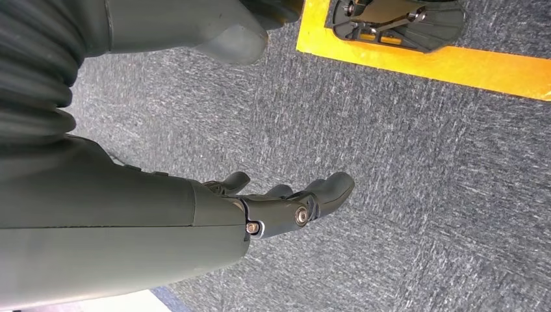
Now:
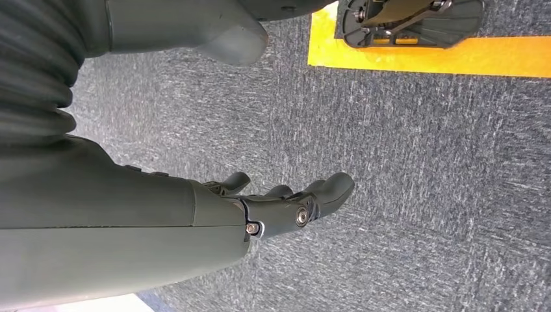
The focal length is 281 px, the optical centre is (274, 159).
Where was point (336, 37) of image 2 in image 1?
[326, 26]
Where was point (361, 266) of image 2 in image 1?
[324, 247]
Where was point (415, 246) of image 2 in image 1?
[374, 234]
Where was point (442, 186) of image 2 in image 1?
[405, 182]
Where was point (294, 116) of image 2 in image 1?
[278, 98]
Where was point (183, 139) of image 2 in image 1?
[168, 108]
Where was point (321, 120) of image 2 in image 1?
[302, 106]
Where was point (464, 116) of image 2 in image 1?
[433, 119]
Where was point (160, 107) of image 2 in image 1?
[148, 73]
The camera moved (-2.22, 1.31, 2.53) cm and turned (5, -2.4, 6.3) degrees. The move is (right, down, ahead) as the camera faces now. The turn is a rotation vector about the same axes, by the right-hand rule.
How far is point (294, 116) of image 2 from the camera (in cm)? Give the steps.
Match in image 1: (278, 98)
Lens distortion: small
Corrected for the turn = (278, 98) rotated by (-5, 2.4, -6.3) degrees = (284, 122)
Parallax in x = 284 - 294 = -10 px
Pixels from centre = 284 - 274 = 10 px
Depth = (focal length · move right - pixels from centre · move ahead) / parallax = (281 · (-2.22) - 10 · 2.53) / (-10) = (-623.82 - 25.3) / (-10) = -649.12 / (-10) = 64.9 cm
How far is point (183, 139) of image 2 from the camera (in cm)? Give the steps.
Match in image 1: (168, 108)
Lens distortion: small
Corrected for the turn = (168, 108) rotated by (-5, 2.4, -6.3) degrees = (179, 144)
Parallax in y = 144 - 139 = 5 px, too small to triangulate
Estimated depth ≈ 83.5 cm
